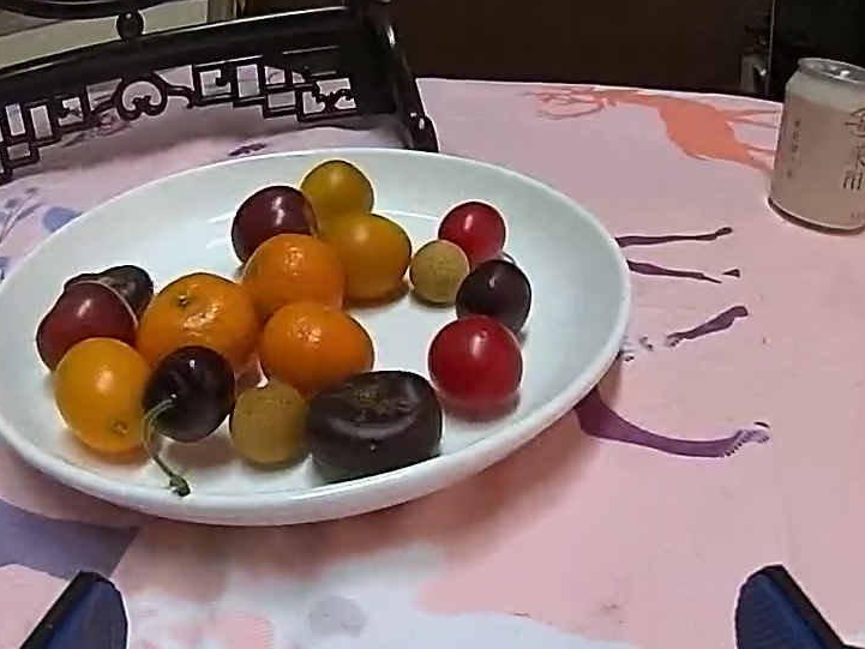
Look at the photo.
[INFO] the round red tomato-like fruit at column 476, row 360 width (real): 1.2 inches
[INFO] depth at the black carved stand: 19.4 inches
[INFO] Distance (the white oval plate at column 169, row 224, the black carved stand at column 329, row 62): 8.4 inches
